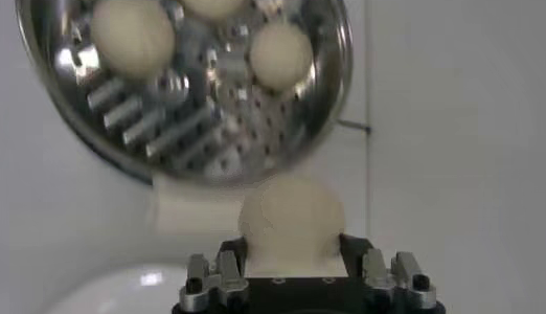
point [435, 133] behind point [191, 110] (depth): 0.141 m.
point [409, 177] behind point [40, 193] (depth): 0.112 m.
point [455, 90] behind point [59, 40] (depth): 0.164 m.
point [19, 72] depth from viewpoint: 0.450 m.
